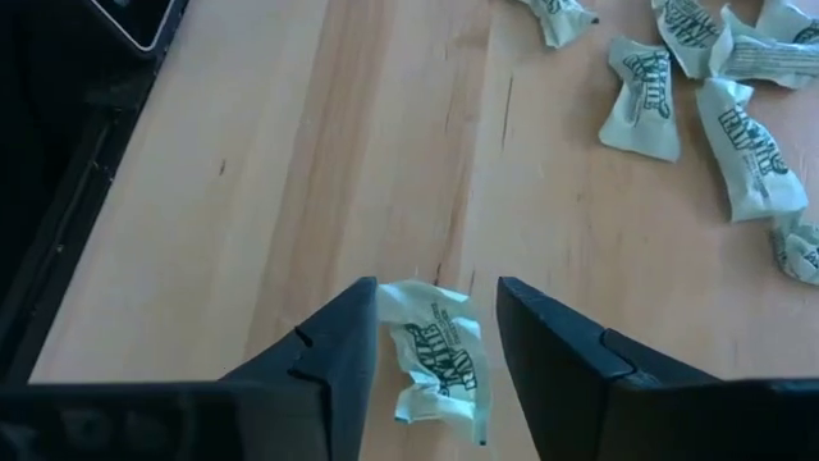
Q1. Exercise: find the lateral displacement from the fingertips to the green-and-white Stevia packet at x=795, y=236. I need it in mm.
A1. Around 128 millimetres right.

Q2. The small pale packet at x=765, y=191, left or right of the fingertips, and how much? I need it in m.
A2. 0.12 metres right, more or less.

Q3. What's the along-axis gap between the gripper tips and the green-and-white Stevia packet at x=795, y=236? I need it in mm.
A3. Estimated 42 millimetres.

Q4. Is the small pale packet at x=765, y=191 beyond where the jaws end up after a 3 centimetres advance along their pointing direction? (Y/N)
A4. Y

